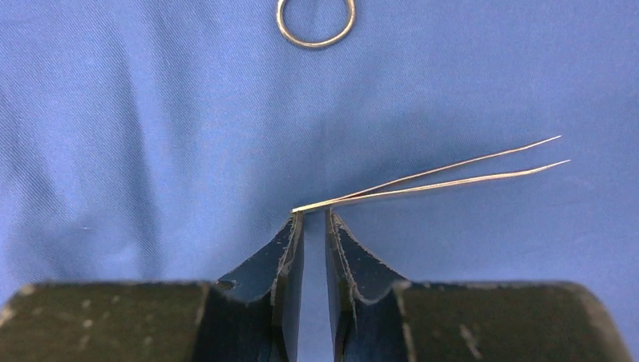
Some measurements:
How far from the camera would you say the surface at (463,142) is, in centimetres? Leave out the unit.
15.2
Say which is nearer to the lens: the surface at (298,188) or the surface at (131,63).
surface at (131,63)
If you measured from the camera, would the surface at (575,15) or the surface at (106,336) be closer?
surface at (106,336)
